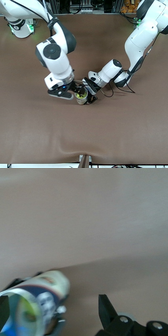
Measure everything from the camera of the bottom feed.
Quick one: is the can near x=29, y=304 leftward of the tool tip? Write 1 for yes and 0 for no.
1
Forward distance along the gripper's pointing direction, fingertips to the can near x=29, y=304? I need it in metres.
0.010 metres
